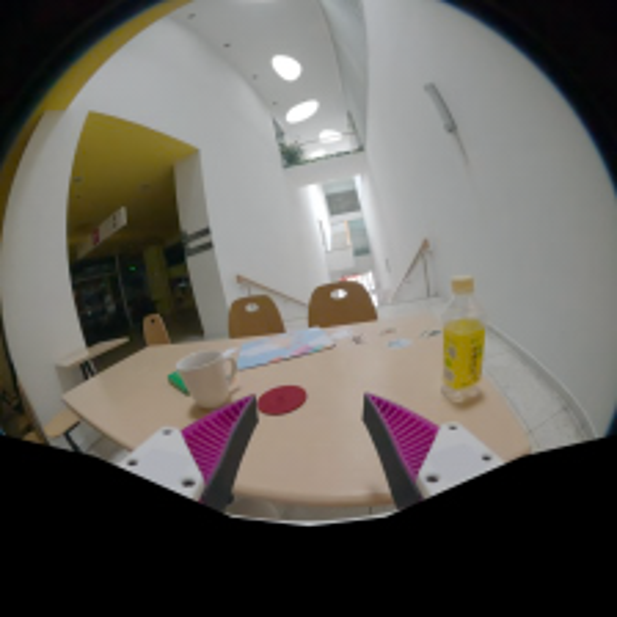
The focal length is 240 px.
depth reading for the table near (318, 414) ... 13 inches
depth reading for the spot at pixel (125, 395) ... 19 inches
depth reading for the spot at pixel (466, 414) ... 9 inches
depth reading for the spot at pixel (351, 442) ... 10 inches
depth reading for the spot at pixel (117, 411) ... 15 inches
